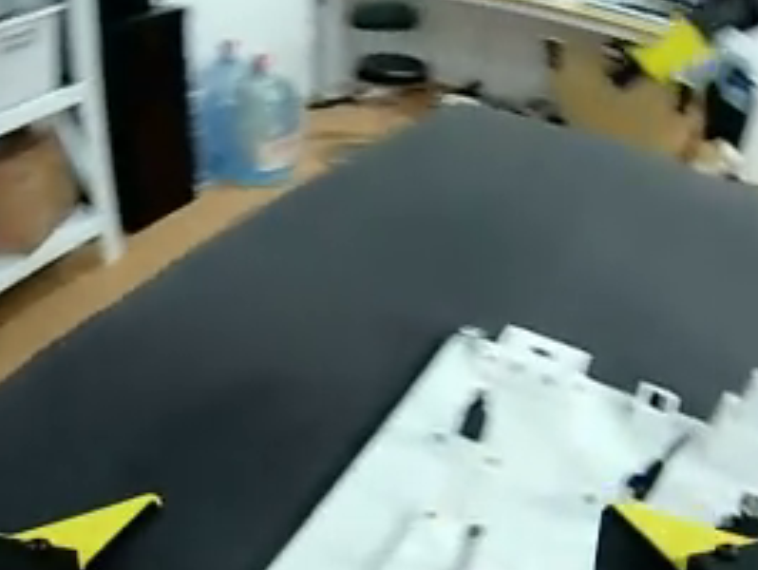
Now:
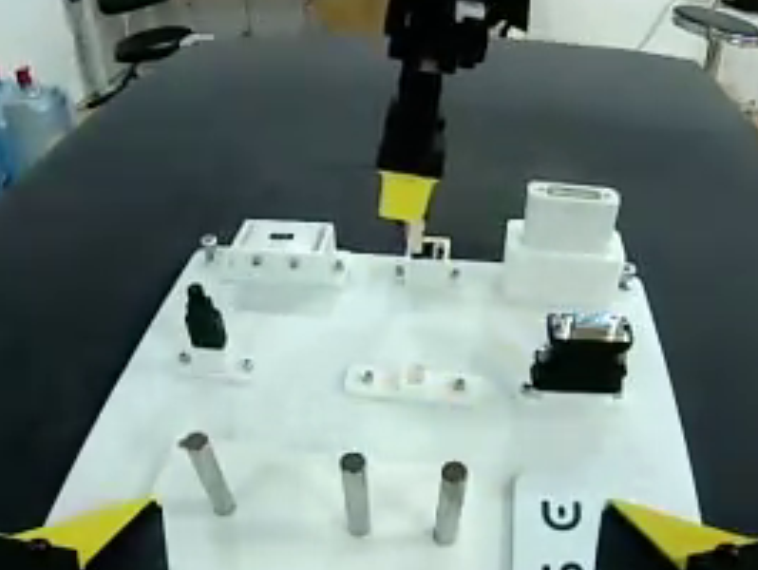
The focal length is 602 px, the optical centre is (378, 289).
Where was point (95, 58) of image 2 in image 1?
[329, 62]
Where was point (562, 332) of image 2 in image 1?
[749, 509]
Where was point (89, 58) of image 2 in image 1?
[323, 60]
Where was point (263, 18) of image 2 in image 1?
[497, 70]
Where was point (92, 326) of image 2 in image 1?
[352, 376]
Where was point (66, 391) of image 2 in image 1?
[322, 431]
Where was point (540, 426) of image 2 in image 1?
out of view
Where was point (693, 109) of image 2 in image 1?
out of view
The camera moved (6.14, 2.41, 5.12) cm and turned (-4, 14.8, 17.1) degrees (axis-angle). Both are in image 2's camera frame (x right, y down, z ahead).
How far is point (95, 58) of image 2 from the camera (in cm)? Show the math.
Match in image 1: (329, 62)
Lens distortion: too large to triangulate
Depth ~ 238.3 cm
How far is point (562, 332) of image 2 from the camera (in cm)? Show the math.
Match in image 1: (749, 509)
Lens distortion: too large to triangulate
Depth ~ 22.7 cm
